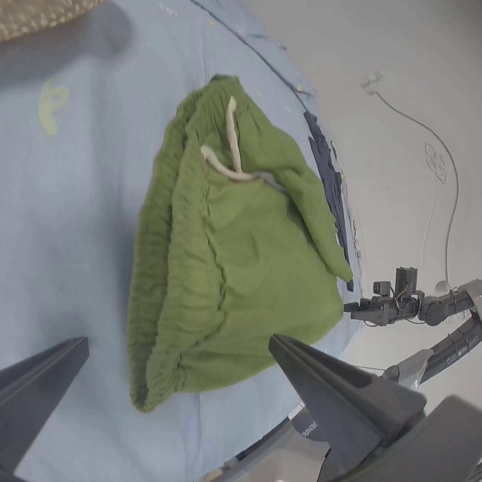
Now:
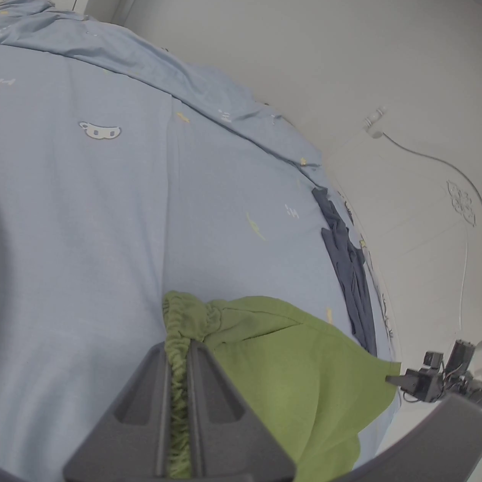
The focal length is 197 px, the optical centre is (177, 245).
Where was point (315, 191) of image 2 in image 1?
[306, 114]
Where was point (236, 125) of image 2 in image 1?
[248, 39]
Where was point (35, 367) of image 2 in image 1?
[150, 68]
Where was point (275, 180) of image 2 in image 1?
[275, 85]
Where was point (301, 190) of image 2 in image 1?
[295, 107]
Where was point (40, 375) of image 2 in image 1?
[154, 72]
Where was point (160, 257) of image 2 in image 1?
[210, 67]
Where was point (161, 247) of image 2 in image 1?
[210, 64]
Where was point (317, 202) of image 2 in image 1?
[307, 122]
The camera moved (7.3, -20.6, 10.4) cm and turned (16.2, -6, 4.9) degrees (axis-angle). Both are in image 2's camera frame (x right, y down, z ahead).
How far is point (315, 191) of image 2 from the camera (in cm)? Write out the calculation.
In image 1: (306, 114)
Lens distortion: too large to triangulate
Estimated depth ≈ 59.5 cm
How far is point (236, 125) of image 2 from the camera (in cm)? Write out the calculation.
In image 1: (248, 39)
Lens distortion: too large to triangulate
Estimated depth ≈ 44.7 cm
